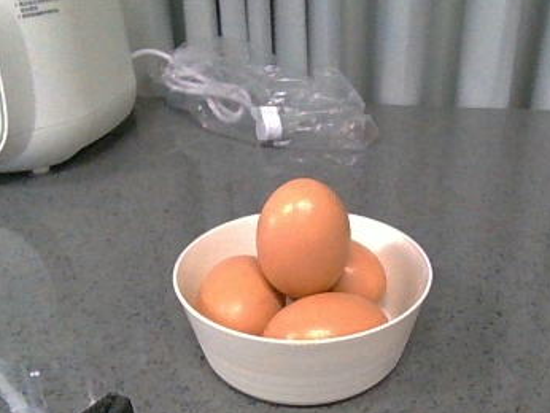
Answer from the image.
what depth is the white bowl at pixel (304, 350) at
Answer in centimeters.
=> 24.4
